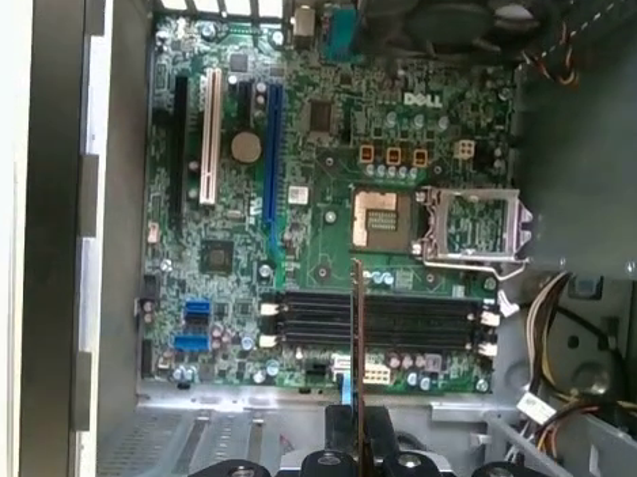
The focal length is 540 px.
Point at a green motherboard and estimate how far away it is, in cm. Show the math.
Pixel: (295, 148)
Edge pixels: (317, 389), (337, 8)
Apparent size = √((337 − 317)² + (389 − 8)²) = 382 px
Actual size ≈ 24.9 cm
Depth = focal length × actual size ÷ apparent size = 540 × 24.9 ÷ 382 = 35.2 cm
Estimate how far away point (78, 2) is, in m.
0.198
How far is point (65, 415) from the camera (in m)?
0.208
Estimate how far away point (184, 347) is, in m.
0.360
